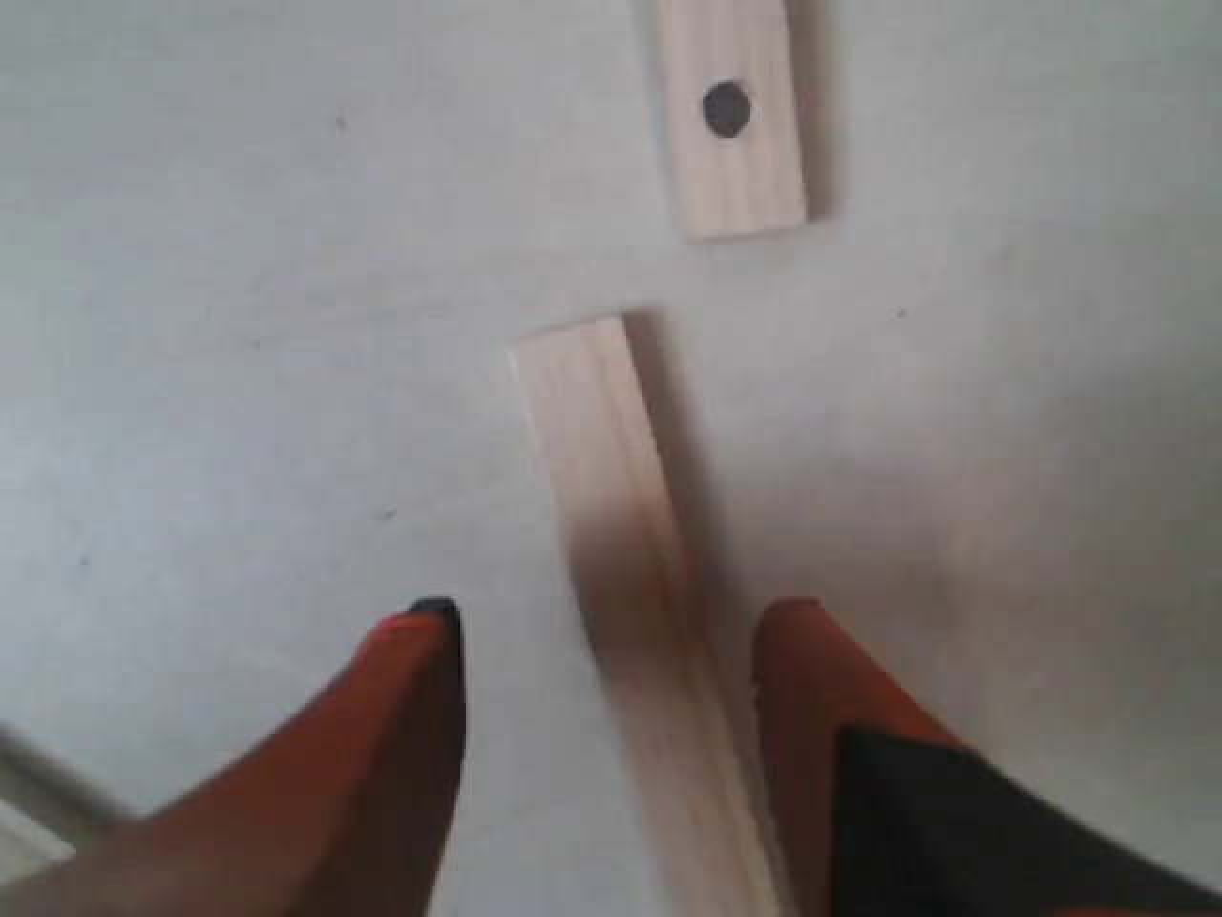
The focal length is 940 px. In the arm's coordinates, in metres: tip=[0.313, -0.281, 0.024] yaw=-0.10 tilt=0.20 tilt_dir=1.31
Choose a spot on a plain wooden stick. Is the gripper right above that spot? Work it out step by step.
Plain wooden stick: pixel (621, 574)
Spot straight below the gripper: (614, 606)
Error right in the image ≈ 0.001 m
Error up in the image ≈ 0.004 m
Image right, in the arm's axes = (cos(yaw), sin(yaw)) = (cos(-0.10), sin(-0.10)) = (0.995, -0.100)
Image up, in the arm's axes = (-sin(yaw), cos(yaw)) = (0.100, 0.995)
Move = error right × image right + error up × image up = 0.001 × (0.995, -0.100) + 0.004 × (0.100, 0.995) = (0.001, 0.004) m
Target = tip + move = (0.313, -0.281) + (0.001, 0.004) = (0.314, -0.277) m
Length of the move = √(0.001² + 0.004²) = 0.004 m
Lined up (within 0.02 m)? 0.004 < 0.02, so yes
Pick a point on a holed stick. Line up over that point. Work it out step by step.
Holed stick: pixel (730, 115)
Spot straight below the gripper: (614, 606)
Error right in the image ≈ 0.015 m
Error up in the image ≈ 0.070 m
Image right, in the arm's axes = (cos(yaw), sin(yaw)) = (cos(-0.10), sin(-0.10)) = (0.995, -0.100)
Image up, in the arm's axes = (-sin(yaw), cos(yaw)) = (0.100, 0.995)
Move = error right × image right + error up × image up = 0.015 × (0.995, -0.100) + 0.070 × (0.100, 0.995) = (0.022, 0.068) m
Target = tip + move = (0.313, -0.281) + (0.022, 0.068) = (0.335, -0.213) m
Length of the move = √(0.022² + 0.068²) = 0.071 m
Lined up before moving (within 0.02 m)? 0.071 ≥ 0.02, so no
